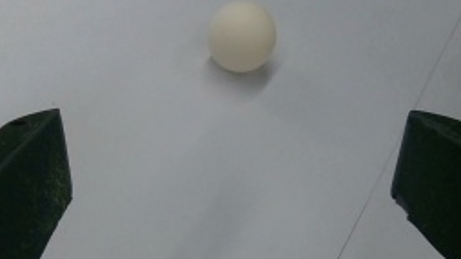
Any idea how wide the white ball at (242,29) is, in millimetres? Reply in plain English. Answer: The breadth of the white ball at (242,29) is about 37 mm.
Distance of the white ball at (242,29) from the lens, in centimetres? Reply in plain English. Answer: The white ball at (242,29) appears at a camera distance of 21.2 cm.
